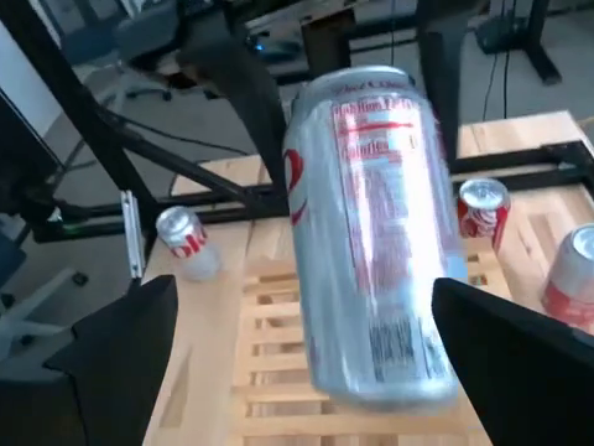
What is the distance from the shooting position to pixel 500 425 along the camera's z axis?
0.272 feet

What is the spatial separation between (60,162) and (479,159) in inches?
108.84

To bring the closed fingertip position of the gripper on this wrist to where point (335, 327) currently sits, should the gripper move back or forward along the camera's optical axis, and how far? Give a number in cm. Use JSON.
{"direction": "forward", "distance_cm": 3.5}

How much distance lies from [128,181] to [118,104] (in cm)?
275.7

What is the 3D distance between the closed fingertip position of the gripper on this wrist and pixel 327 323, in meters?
0.043

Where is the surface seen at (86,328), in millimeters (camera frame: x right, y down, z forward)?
(-39, 19, 71)

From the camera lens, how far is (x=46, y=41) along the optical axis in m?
0.494

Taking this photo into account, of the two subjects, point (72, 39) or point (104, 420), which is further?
point (72, 39)

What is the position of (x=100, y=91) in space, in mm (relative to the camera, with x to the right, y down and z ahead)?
(-1604, -1077, 3180)

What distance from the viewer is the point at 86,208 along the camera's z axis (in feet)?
2.717

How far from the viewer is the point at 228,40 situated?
164mm

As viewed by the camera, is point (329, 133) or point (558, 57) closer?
point (329, 133)

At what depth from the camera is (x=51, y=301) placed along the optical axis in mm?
1817

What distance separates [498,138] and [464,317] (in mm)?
734

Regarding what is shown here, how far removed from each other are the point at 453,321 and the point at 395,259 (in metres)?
0.041

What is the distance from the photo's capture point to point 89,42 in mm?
2742

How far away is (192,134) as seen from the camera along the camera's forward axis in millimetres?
2558

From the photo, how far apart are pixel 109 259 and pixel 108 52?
1699mm

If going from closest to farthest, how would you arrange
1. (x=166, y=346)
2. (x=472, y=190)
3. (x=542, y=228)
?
(x=166, y=346) → (x=472, y=190) → (x=542, y=228)

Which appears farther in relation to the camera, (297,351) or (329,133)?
(297,351)

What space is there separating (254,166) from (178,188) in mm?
163

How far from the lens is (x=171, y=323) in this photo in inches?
3.81

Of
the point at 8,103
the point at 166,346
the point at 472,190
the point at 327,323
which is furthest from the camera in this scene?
the point at 8,103

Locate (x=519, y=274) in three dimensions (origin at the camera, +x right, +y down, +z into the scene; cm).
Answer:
(29.9, 6.9, 55.5)

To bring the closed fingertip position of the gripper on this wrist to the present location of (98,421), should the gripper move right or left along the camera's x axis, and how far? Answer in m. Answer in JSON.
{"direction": "left", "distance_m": 0.038}

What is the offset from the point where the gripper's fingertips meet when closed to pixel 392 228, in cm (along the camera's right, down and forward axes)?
(2.8, -1.7, 3.0)

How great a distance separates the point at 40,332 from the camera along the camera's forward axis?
61.50 inches
